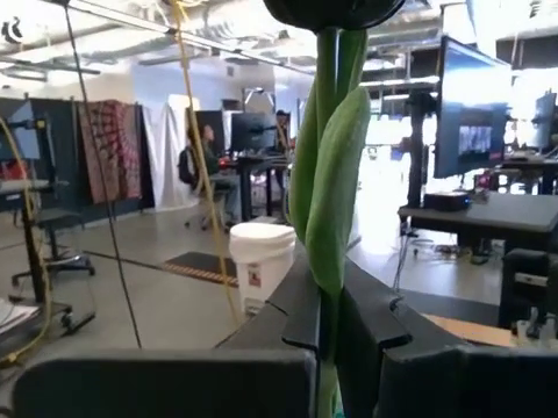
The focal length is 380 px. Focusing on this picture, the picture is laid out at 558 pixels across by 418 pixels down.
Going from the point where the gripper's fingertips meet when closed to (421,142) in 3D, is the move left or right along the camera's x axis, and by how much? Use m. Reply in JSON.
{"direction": "right", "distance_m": 0.477}

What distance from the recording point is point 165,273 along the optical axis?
357.7 centimetres

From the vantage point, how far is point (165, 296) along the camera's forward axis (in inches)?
121.98

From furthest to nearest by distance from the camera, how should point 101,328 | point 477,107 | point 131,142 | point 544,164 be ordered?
point 131,142 > point 544,164 > point 101,328 > point 477,107

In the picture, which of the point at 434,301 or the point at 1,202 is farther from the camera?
the point at 434,301

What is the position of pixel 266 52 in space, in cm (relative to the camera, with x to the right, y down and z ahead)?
(-17.7, -229.1, 553.6)

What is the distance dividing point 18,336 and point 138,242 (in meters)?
2.249

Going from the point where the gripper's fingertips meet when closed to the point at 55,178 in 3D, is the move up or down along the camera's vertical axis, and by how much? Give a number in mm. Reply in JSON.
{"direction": "up", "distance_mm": 207}

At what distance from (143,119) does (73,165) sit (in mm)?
1288

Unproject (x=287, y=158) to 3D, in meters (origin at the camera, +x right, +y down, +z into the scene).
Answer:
(0.108, -0.613, 4.591)

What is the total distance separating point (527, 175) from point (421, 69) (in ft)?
7.232

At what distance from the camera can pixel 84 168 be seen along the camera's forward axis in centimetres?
509.9

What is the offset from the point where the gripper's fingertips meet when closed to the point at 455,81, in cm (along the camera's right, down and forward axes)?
(53.5, -41.6, 104.6)

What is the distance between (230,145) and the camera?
4.440m

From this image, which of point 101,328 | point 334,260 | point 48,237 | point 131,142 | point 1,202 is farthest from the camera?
point 131,142

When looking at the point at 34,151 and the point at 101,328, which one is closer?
the point at 34,151

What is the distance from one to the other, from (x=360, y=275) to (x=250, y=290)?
265.0cm

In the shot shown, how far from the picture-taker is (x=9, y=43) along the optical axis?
4.705 metres

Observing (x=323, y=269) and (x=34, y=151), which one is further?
(x=34, y=151)

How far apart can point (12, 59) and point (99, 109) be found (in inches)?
43.02

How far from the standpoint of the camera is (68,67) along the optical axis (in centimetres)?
484.2

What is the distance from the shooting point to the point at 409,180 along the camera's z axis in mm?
1329

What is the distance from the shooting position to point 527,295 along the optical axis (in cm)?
41.6

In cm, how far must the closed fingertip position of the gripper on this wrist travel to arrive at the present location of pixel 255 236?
241.9

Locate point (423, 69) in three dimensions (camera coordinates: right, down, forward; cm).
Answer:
(185.6, -179.6, 477.4)

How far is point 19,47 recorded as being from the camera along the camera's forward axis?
4.759 m

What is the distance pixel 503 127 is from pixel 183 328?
2.251 m
